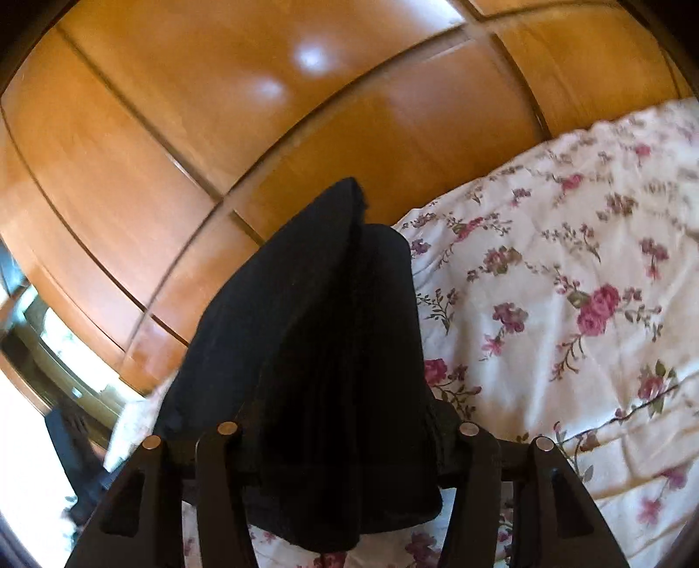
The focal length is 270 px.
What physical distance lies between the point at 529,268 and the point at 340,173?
8.63 inches

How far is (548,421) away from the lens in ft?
0.254

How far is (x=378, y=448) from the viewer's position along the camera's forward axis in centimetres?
7.6

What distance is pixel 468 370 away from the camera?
122 mm

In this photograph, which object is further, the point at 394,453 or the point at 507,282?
the point at 507,282

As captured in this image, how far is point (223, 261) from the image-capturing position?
1.241 feet

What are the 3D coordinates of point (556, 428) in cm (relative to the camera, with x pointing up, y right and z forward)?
(-4.9, 8.2, 7.3)

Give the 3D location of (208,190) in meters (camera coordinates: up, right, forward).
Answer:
(0.149, -0.184, 0.299)

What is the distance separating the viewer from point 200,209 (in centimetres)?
32.0

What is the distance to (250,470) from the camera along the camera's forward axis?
6.2 cm

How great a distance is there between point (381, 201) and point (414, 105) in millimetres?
118

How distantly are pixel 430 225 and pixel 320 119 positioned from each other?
16.0 cm

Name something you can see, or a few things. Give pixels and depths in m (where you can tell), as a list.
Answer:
- pants (323, 350)
- bedspread (568, 306): 0.100 m

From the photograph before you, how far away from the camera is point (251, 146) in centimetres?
25.8

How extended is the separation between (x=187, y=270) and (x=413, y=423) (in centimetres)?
44.3

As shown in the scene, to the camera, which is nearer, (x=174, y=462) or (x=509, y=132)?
(x=174, y=462)

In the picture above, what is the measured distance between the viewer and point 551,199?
0.148 metres
